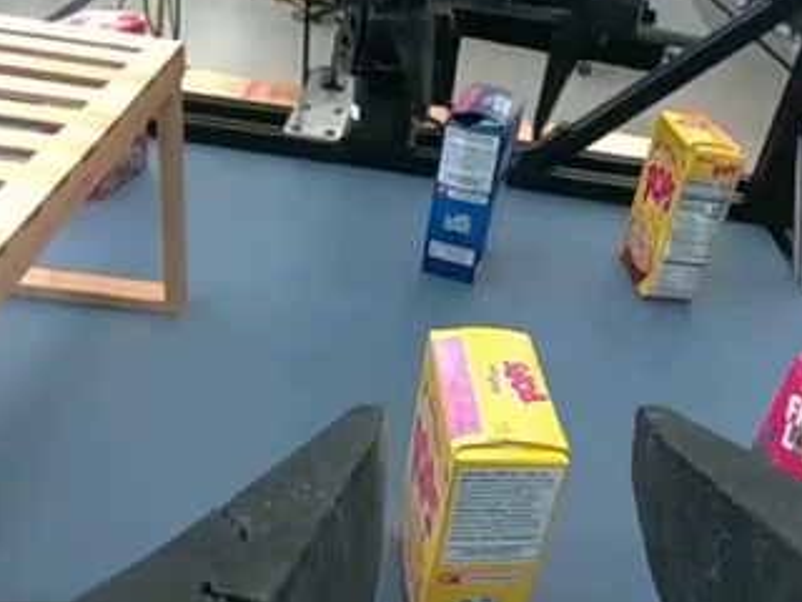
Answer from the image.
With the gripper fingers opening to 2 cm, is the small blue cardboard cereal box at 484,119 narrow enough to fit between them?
nope
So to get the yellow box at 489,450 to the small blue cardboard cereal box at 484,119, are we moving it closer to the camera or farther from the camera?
farther
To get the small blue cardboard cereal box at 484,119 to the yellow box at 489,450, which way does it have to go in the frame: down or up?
down
